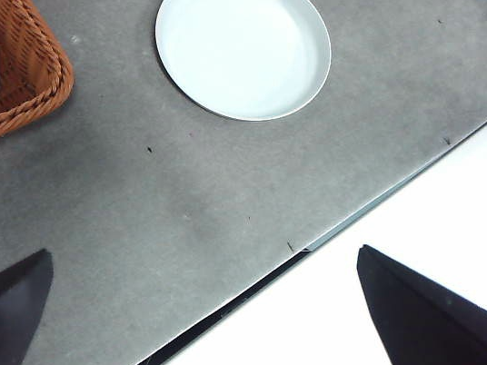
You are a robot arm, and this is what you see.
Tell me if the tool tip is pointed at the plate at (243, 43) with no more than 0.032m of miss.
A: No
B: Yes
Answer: A: No
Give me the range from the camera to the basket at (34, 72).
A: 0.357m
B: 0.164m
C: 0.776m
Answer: A: 0.357m
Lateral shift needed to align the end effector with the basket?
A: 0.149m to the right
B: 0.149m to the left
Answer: B: 0.149m to the left
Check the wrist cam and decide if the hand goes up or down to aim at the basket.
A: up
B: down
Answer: A: up
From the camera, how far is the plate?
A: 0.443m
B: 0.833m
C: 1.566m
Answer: A: 0.443m
